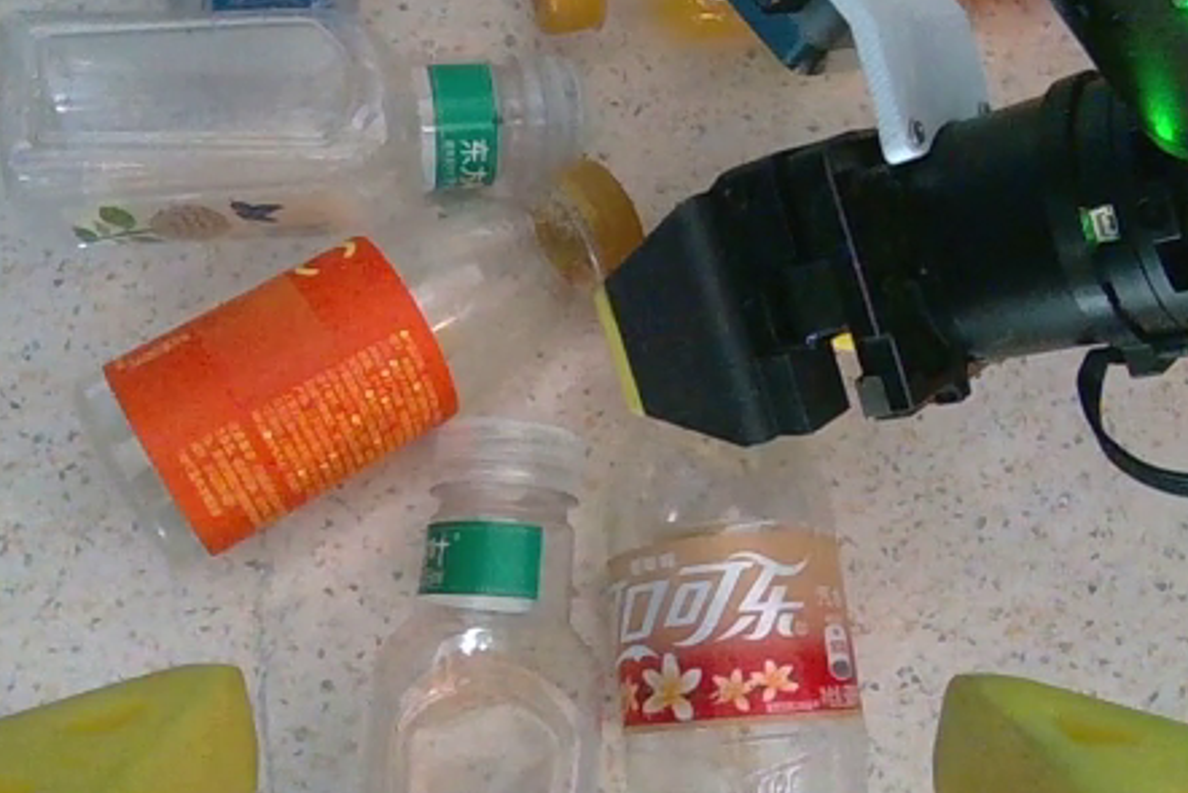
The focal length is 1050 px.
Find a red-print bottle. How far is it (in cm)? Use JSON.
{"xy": [737, 751], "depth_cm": 24.5}
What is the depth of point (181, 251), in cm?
33.0
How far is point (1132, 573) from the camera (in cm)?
32.7
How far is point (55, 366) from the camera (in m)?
0.315
